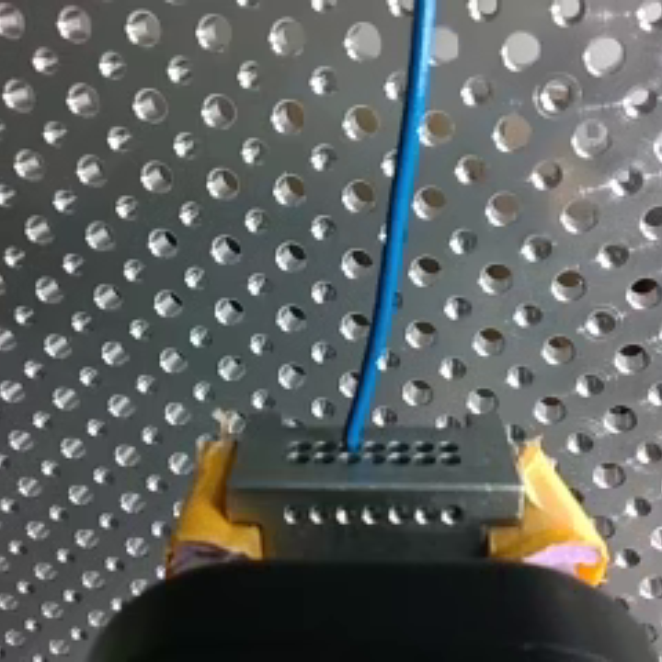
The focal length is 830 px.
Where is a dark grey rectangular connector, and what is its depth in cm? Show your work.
Position in the image: (401, 500)
Opposite edges: (230, 486), (520, 494)
Size in the image = sqrt((520 - 230)^2 + (494 - 486)^2) = 290 px
Physical size ≈ 4.0 cm
Distance = focal length * physical size / size in the image = 830 * 4.0 / 290 = 11.4 cm
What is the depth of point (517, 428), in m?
0.26
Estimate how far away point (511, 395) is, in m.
0.25
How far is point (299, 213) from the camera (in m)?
0.24
